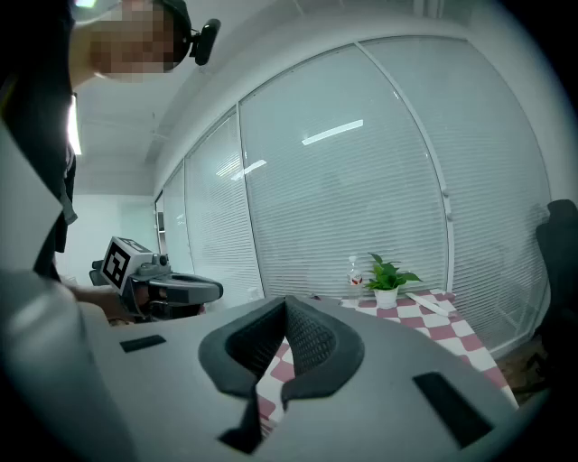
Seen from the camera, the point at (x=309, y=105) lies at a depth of 0.69 m.
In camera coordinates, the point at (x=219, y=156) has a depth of 1.11 m.
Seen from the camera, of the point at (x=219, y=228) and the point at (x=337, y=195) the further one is the point at (x=219, y=228).
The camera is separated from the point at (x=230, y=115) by 1.04 m.
